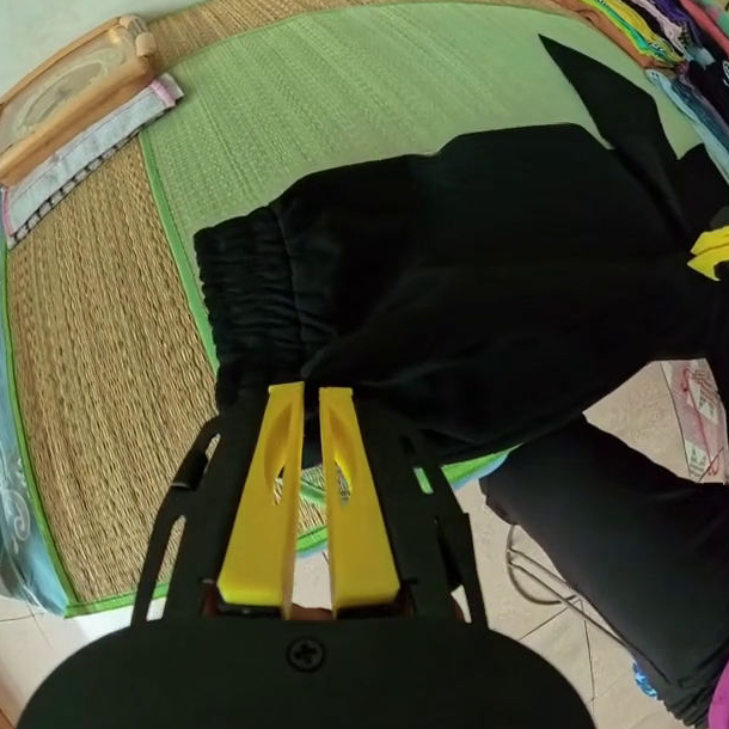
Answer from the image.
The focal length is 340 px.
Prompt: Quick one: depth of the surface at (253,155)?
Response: About 45.4 centimetres.

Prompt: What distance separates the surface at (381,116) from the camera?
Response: Approximately 49.0 centimetres.

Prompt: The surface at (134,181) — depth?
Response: It's roughly 43.5 centimetres from the lens.

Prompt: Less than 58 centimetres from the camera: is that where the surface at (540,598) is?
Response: no

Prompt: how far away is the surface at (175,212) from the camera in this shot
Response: Roughly 42.5 centimetres from the viewpoint.

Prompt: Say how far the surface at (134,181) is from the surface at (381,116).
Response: I get 43.0 centimetres.

